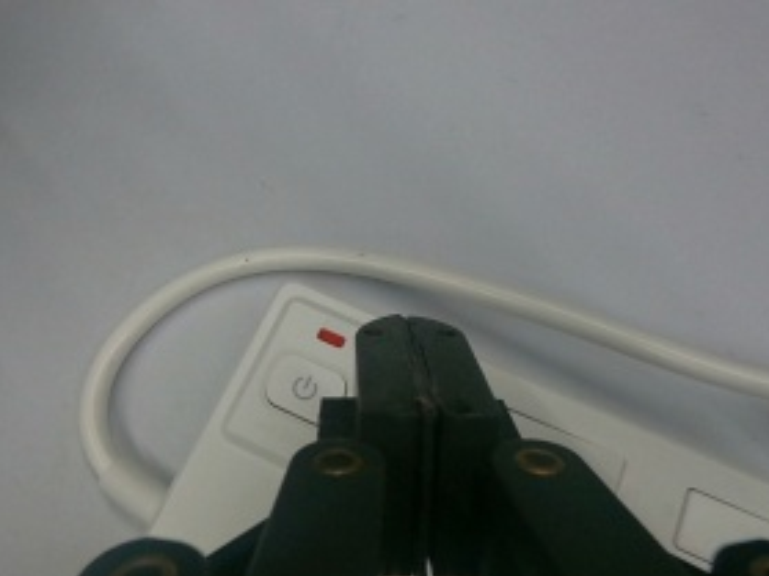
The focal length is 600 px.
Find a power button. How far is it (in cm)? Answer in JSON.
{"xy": [301, 381], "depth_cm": 14.0}
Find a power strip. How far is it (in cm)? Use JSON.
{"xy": [704, 505], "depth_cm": 13.1}
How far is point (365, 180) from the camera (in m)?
0.188
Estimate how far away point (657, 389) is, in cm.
16.4
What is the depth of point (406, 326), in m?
0.097
